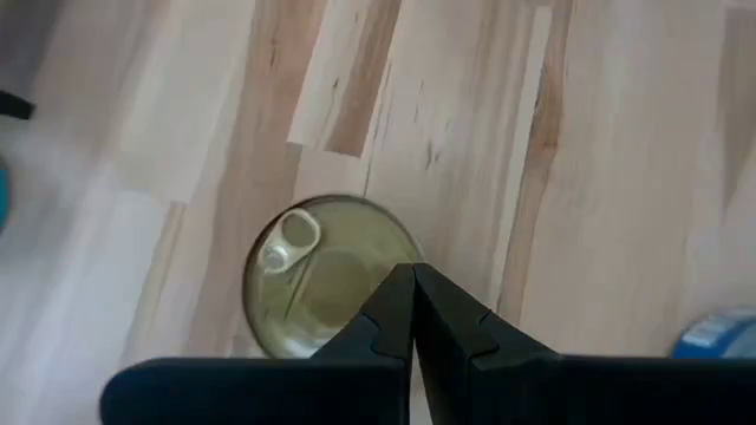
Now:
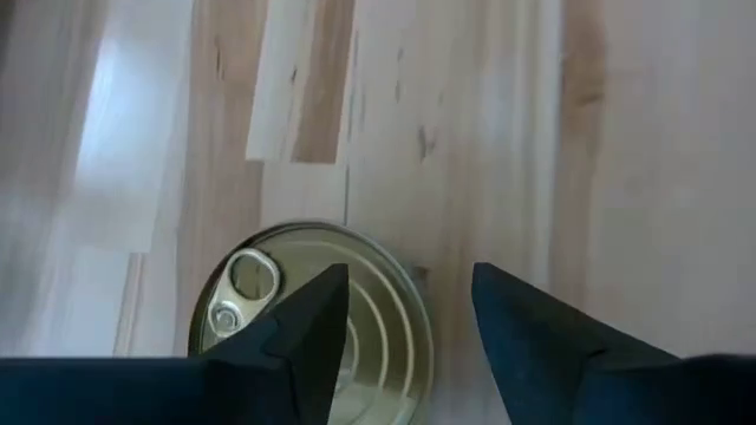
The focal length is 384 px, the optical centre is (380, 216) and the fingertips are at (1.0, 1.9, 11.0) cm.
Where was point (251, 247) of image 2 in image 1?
[301, 208]
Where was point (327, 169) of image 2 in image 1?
[354, 160]
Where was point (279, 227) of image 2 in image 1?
[322, 196]
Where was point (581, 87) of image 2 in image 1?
[545, 136]
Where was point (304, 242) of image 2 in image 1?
[342, 211]
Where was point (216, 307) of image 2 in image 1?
[267, 250]
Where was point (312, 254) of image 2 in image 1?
[348, 220]
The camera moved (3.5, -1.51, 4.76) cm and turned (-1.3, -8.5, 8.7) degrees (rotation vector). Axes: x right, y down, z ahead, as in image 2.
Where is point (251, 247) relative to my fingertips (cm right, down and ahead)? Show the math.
Same point in image 1: (301, 208)
Lens distortion: small
Without the rotation = (301, 208) rotated by (1.3, 8.5, -8.7) degrees = (358, 207)
Shift in x = 358 - 251 = 107 px
Pixels from centre = 358 - 380 = -22 px
Depth = (focal length * move right - pixels from centre * move ahead) / shift = (384 * 3.5 - (-22) * 4.76) / 107 = (1344 - (-104.72)) / 107 = 1448.72 / 107 = 13.5 cm
Right of the camera = (x - centre x) * depth / focal length = (251 - 380) * 13.5 / 384 = -4.5 cm
Down from the camera = (y - centre y) * depth / focal length = (247 - 216) * 13.5 / 384 = 1.1 cm
Offset = (right, down, depth) - fingertips = (-4.5, 1.1, 13.5) - (1.0, 1.9, 11.0) = (-5.5, -0.8, 2.5) cm
Would the fingertips close on that exact spot? no
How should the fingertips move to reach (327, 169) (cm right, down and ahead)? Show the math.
Same point in image 1: (354, 160)
Lens distortion: small
Without the rotation = (354, 160) rotated by (1.3, 8.5, -8.7) degrees = (402, 151)
Shift in x = 402 - 327 = 75 px
Pixels from centre = 402 - 380 = 22 px
Depth = (focal length * move right - pixels from centre * move ahead) / shift = (384 * 3.5 - 22 * 4.76) / 75 = (1344 - 104.72) / 75 = 1239.28 / 75 = 16.5 cm
Right of the camera = (x - centre x) * depth / focal length = (327 - 380) * 16.5 / 384 = -2.3 cm
Down from the camera = (y - centre y) * depth / focal length = (169 - 216) * 16.5 / 384 = -2.0 cm
Offset = (right, down, depth) - fingertips = (-2.3, -2.0, 16.5) - (1.0, 1.9, 11.0) = (-3.3, -3.9, 5.5) cm
Would the fingertips close on that exact spot? no
